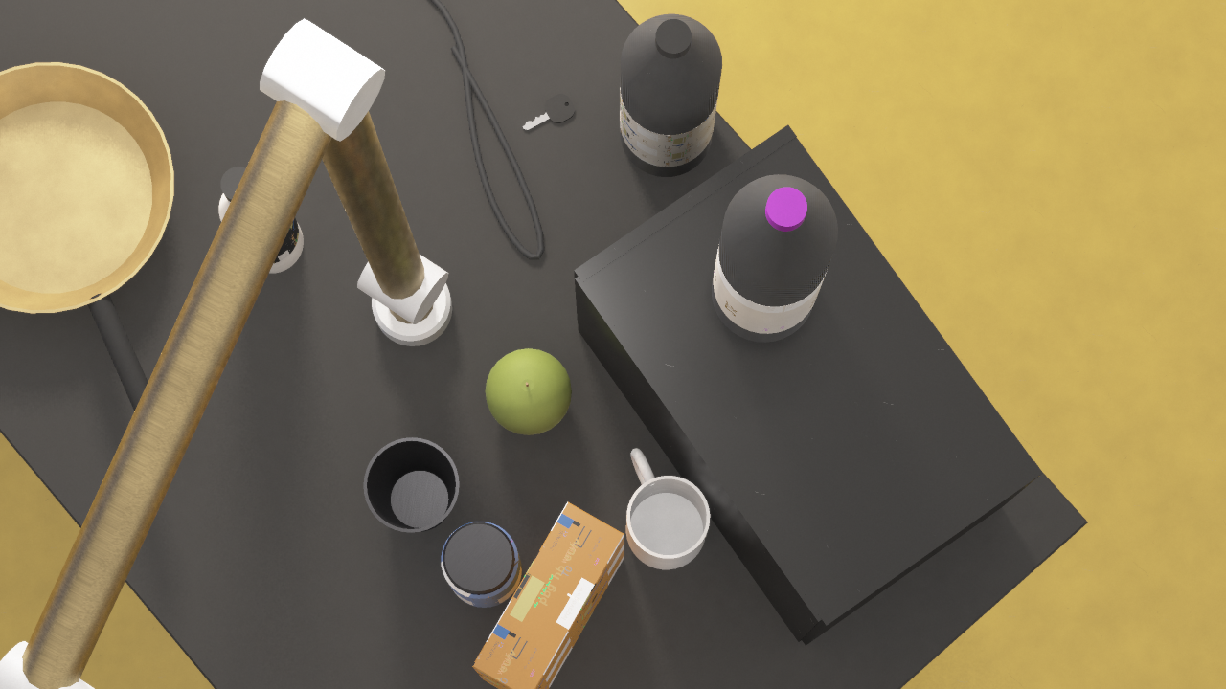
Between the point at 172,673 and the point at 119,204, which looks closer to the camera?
the point at 119,204

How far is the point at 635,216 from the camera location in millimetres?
2526

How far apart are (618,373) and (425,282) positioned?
0.200m

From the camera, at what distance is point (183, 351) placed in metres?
1.764

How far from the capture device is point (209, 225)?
2.524m

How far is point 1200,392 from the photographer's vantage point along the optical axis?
3.104m

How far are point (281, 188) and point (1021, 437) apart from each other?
1536mm

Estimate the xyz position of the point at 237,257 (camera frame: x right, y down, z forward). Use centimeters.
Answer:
(-24.5, -5.7, 174.7)

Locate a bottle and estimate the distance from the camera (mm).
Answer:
(773, 256), 2005 mm

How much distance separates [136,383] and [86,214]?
19.1 centimetres

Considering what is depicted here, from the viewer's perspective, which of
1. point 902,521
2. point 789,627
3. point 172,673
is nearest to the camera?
point 902,521

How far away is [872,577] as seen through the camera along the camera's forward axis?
7.295ft

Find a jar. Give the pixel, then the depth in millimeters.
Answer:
(481, 564), 2347 millimeters

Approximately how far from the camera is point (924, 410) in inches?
88.56

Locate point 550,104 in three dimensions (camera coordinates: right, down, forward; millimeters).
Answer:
(-60, -228, 2542)

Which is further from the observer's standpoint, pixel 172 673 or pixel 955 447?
pixel 172 673

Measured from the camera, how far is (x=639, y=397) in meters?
2.388

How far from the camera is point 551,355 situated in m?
2.457

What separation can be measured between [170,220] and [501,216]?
1.026ft
